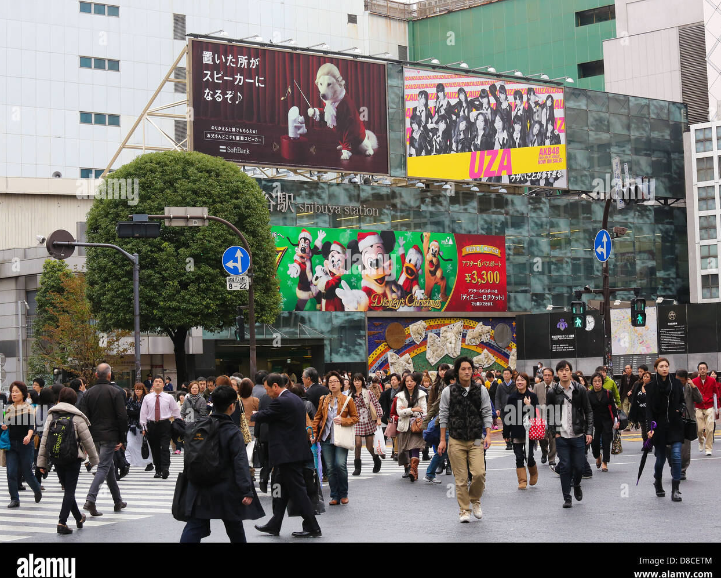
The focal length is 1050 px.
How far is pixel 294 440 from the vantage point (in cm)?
1116

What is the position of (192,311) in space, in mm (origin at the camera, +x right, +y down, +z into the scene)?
(-5941, 800, 37333)

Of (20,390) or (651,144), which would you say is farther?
(651,144)

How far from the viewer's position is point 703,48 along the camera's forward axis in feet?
222

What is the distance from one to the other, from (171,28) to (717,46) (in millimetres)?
35738

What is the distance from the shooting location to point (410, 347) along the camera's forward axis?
51.1 metres

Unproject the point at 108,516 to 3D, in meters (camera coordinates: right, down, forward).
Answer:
(-3.25, 2.93, 13.57)

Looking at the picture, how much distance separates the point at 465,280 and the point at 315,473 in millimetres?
42060

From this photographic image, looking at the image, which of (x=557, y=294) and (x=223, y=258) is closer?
(x=223, y=258)

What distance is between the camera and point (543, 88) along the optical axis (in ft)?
184

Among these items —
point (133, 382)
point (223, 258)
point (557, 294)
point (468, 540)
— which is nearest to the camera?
point (468, 540)

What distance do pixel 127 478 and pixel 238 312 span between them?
19.3 meters

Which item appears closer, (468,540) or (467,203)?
(468,540)

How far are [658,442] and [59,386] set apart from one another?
355 inches

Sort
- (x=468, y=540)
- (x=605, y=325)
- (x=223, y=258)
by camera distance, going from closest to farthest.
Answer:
(x=468, y=540) < (x=223, y=258) < (x=605, y=325)

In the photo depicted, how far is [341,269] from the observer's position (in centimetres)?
4923

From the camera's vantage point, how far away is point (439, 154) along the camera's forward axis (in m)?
52.3

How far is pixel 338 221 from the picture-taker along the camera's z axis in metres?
49.8

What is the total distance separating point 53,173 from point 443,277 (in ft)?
89.8

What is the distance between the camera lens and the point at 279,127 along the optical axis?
156 ft

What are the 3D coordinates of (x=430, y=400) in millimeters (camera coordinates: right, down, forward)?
(1079, 1719, 16272)

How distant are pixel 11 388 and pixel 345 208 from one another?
35470 mm

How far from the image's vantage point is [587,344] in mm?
46704
